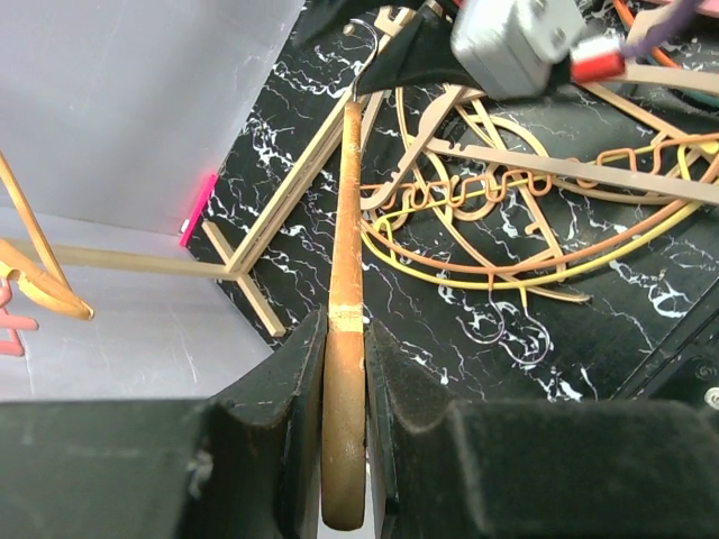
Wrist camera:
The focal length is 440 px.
Q: How far into the scene is pixel (519, 137), counting from the camera (centimeters)? Format: JSON
A: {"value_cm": 50.7}
Q: Roughly how much farther back than pixel (617, 339) is pixel (309, 295) (centimeters)? Format: JSON
A: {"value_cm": 23.4}
Q: distance pixel (510, 316) and pixel (519, 137)
[centimeters] Format: JSON
A: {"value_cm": 20.6}
